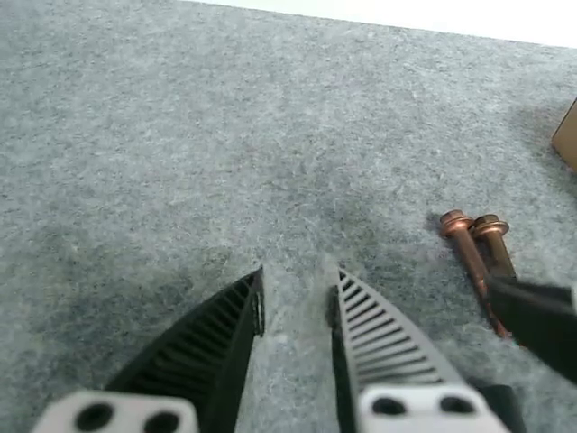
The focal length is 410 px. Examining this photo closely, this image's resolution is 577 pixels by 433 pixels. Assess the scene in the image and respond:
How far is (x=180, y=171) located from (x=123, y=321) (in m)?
0.11

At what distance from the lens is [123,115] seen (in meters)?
0.33

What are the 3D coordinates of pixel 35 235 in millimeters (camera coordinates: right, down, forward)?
(-159, 12, 256)

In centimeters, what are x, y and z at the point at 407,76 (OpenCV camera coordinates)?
(10.5, -12.4, 36.0)

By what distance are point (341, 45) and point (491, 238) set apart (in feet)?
0.80

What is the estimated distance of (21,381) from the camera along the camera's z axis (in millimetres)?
200

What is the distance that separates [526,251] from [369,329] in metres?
0.20

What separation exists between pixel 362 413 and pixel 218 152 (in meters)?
0.25

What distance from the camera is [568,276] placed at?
0.23 m

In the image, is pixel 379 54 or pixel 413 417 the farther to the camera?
pixel 379 54

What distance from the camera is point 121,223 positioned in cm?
26.1

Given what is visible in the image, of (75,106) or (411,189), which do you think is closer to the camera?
(411,189)

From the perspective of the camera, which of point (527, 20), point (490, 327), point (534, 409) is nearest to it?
point (534, 409)

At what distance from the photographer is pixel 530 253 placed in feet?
0.80

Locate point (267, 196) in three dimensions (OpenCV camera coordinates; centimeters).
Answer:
(-1.4, -1.4, 27.3)

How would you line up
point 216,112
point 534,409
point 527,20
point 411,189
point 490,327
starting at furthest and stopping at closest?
point 527,20
point 216,112
point 411,189
point 490,327
point 534,409

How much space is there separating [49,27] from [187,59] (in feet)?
0.55

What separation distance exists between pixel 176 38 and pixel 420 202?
29.3 centimetres

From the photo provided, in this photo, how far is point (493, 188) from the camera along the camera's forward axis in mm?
276

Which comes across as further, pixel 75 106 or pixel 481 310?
pixel 75 106

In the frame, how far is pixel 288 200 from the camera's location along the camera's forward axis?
27.0cm

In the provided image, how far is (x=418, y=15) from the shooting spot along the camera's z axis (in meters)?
0.40

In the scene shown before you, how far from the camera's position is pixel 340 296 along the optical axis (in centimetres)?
10.6
